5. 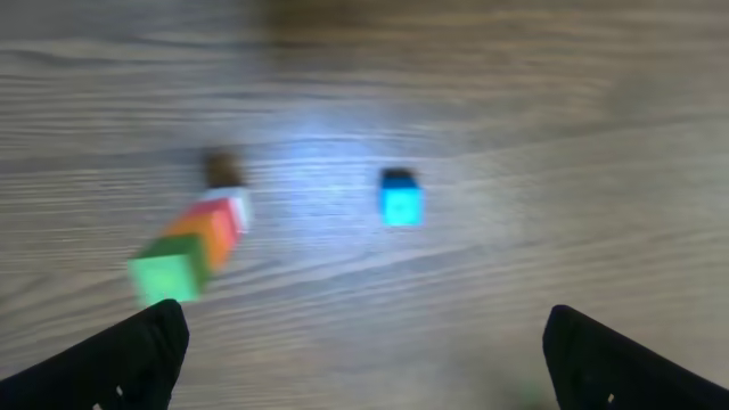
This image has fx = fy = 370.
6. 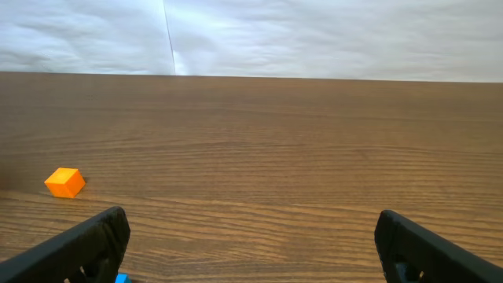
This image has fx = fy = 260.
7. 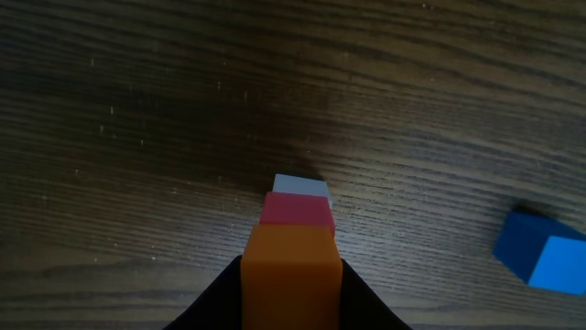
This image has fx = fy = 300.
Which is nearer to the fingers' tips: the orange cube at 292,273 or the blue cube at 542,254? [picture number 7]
The orange cube.
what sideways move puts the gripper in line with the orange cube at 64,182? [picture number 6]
I'd say 22.6 cm left.
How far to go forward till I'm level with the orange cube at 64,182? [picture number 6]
Estimated 17.1 cm.
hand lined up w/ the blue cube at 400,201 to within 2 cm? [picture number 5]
no
